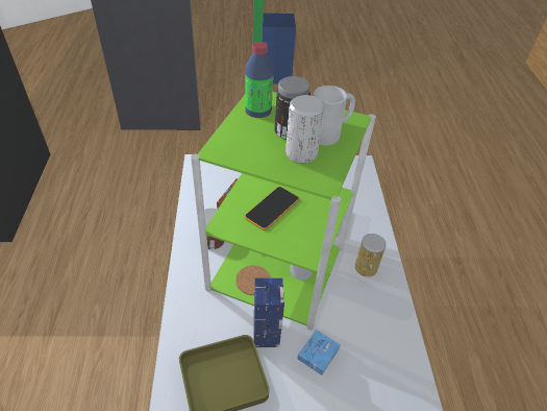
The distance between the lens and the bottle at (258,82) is 1.0 metres.
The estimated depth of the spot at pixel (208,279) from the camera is 1.3 metres.
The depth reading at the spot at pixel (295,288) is 1.3 metres.
